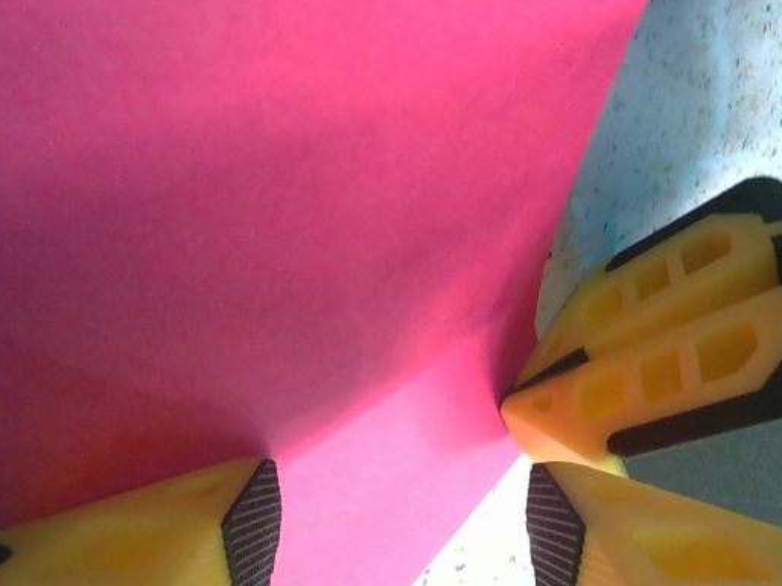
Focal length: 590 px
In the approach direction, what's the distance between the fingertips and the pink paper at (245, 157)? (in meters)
0.006 meters.
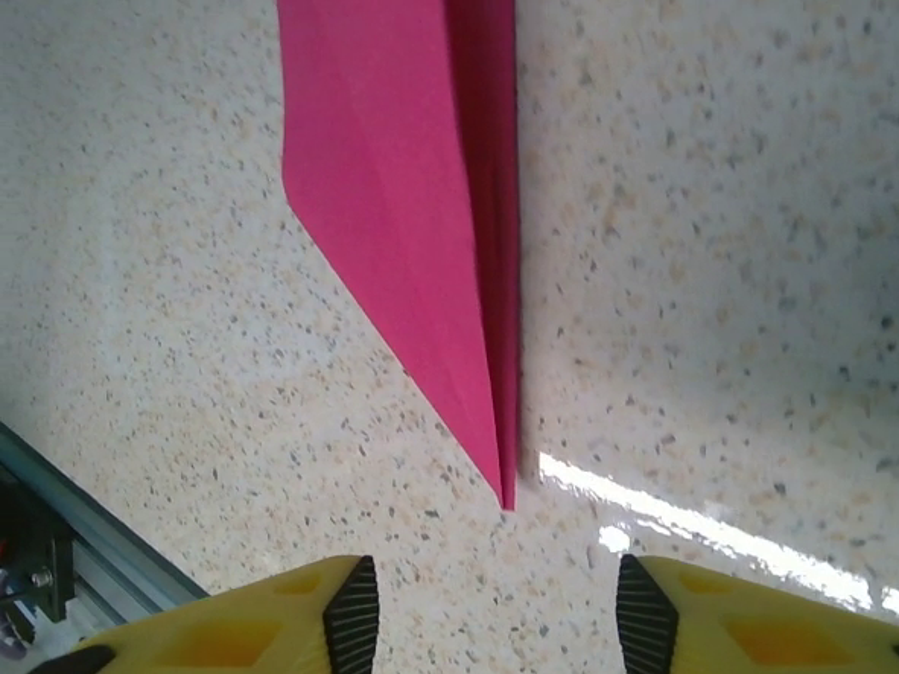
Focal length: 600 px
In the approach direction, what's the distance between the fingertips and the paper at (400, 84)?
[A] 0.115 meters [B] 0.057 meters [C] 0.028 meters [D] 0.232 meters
[A]
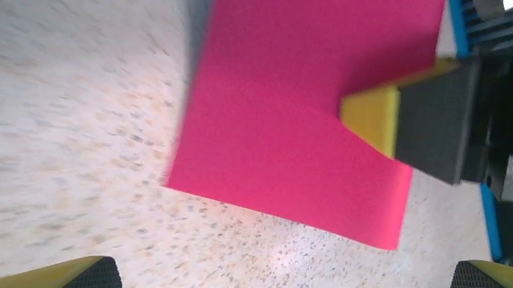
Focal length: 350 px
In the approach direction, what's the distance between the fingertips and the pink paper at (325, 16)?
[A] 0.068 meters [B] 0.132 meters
[B]
